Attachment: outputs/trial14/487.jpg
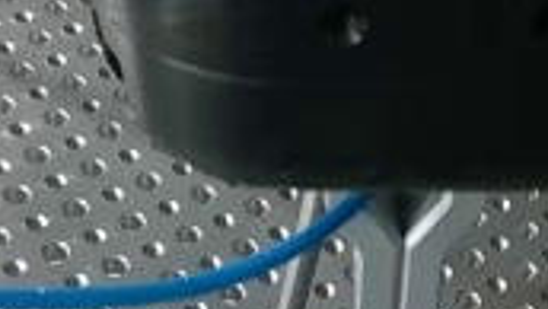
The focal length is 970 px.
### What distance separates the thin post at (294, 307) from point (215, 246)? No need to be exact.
~2 in

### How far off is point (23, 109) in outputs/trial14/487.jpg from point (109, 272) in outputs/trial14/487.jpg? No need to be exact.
~3 in

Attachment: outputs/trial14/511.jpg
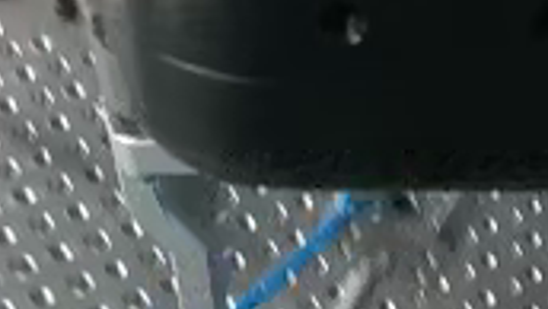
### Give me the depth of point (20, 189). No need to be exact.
~14 in

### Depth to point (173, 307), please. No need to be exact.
~13 in

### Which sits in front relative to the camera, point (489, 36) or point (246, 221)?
point (489, 36)

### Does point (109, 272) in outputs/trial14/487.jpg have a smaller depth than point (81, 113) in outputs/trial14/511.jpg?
yep

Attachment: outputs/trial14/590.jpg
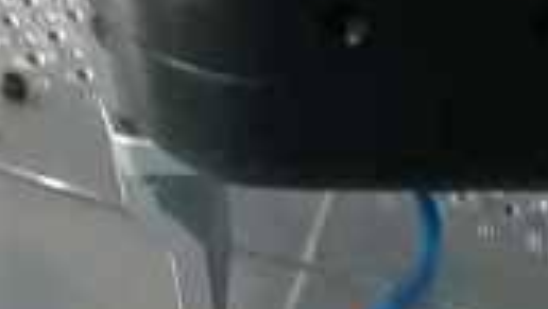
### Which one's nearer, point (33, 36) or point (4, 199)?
point (4, 199)

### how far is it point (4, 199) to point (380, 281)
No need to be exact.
~5 in

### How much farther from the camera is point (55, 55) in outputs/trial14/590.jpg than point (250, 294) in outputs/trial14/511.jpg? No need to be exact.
2 in

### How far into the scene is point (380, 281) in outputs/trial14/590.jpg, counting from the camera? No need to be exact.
~13 in

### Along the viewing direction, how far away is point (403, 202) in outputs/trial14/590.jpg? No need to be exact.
~15 in

